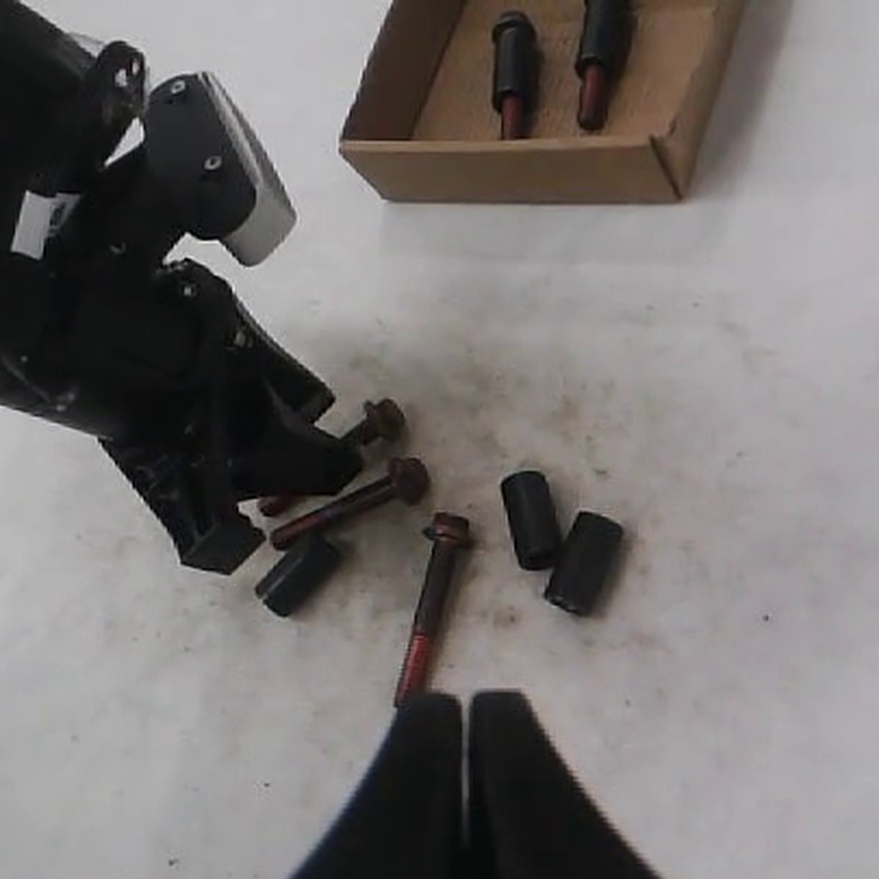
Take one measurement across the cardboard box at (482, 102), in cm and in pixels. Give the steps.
True span: about 16.2 cm
Opposite edges: (357, 102), (712, 102)
Span in the image = 712 - 357 = 355 px
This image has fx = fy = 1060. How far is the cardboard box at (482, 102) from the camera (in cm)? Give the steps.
Distance from the camera = focal length * true span / span in the image = 1060 * 16.2 / 355 = 48.4 cm
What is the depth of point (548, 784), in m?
0.094
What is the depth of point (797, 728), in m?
0.332
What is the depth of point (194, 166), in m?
0.312
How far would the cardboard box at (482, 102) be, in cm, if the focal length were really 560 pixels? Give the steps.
Distance from the camera = focal length * true span / span in the image = 560 * 16.2 / 355 = 25.6 cm
